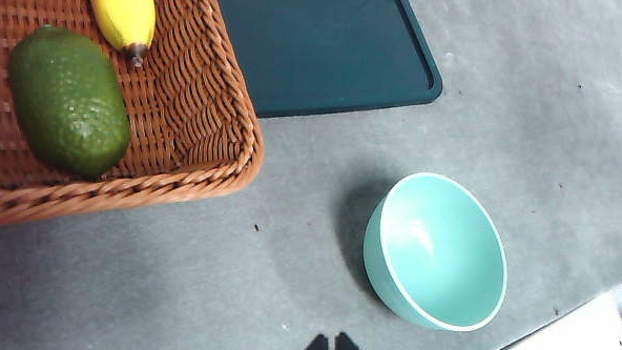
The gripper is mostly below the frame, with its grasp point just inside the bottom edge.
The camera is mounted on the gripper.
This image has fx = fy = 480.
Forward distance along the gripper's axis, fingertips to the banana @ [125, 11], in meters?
Approximately 0.212 meters.
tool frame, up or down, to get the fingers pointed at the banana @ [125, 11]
It's up.
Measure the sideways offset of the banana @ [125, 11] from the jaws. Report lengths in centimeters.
Probably 12.6 centimeters left.
